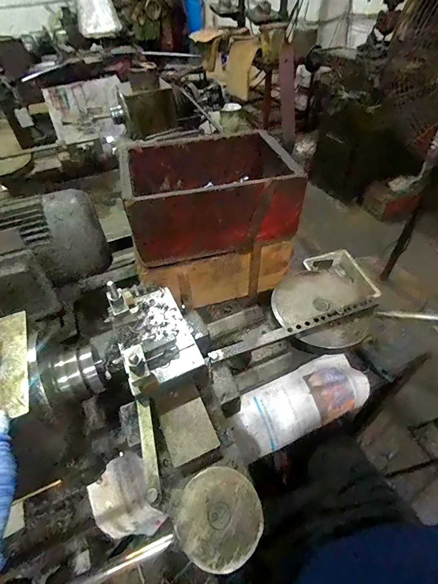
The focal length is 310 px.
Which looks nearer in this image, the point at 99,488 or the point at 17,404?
the point at 17,404

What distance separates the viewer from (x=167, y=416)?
464 millimetres

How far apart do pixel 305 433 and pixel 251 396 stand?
0.123 m

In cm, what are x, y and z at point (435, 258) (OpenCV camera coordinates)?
(136.8, -21.0, 197.5)

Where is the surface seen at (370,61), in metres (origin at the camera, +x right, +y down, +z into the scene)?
(0.937, -1.421, 1.929)

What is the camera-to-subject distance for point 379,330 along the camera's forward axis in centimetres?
75.7

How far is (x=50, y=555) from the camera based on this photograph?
52.1 cm

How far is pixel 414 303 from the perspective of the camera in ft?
5.986

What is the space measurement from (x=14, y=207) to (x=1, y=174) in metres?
0.723

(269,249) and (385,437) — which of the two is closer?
(269,249)

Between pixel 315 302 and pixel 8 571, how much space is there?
67.9cm

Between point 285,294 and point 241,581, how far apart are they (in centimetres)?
45.6

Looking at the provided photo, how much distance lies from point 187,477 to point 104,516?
0.716ft

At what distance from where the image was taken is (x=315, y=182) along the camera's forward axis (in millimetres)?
2600

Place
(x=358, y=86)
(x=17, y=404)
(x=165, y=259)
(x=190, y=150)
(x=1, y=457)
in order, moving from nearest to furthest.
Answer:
1. (x=1, y=457)
2. (x=17, y=404)
3. (x=165, y=259)
4. (x=190, y=150)
5. (x=358, y=86)

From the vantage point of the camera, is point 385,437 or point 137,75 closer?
point 137,75

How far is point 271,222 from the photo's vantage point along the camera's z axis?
2.187 ft

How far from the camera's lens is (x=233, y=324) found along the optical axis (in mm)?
622

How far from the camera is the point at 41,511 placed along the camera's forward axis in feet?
1.687

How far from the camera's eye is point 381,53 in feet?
6.313

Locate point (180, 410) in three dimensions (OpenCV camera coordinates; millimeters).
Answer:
(-58, 178, 468)

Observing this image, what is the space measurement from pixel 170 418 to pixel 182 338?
4.71 inches

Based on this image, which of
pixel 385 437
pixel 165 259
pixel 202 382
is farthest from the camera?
pixel 385 437
